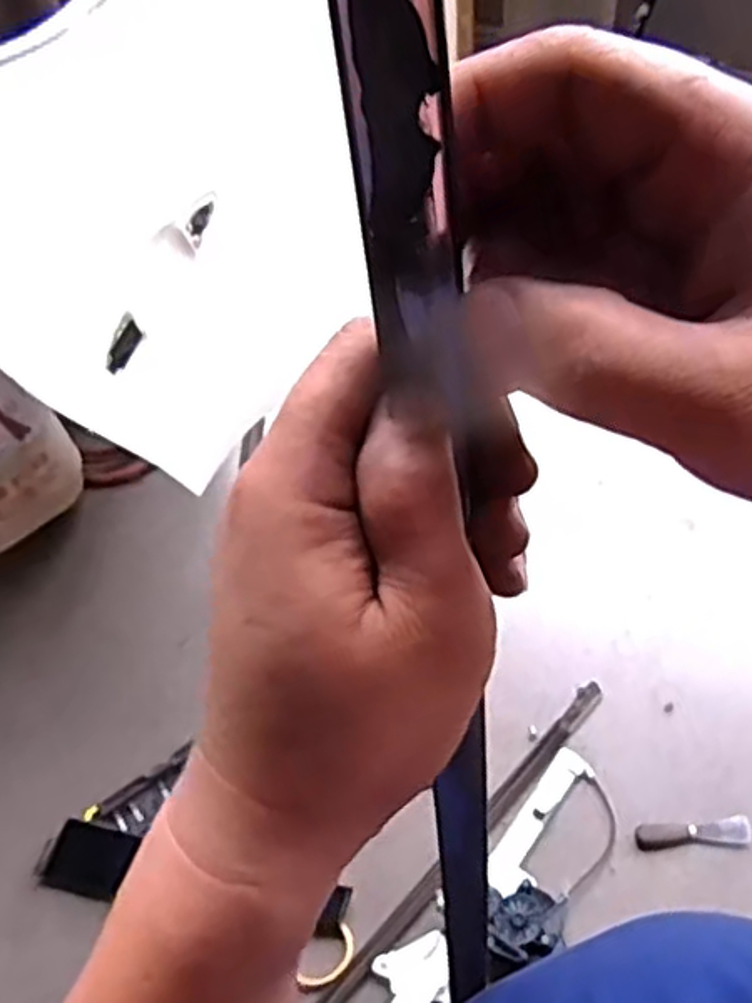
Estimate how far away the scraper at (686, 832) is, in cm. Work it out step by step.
Edge pixels: (634, 834), (751, 831)
Actual span ≈ 18.1 cm
Apparent span = √((751 - 634)² + (834 - 831)²) = 117 px
Focal length ≈ 960 px
Depth = focal length × actual span / apparent span = 960 × 18.1 / 117 = 148.5 cm
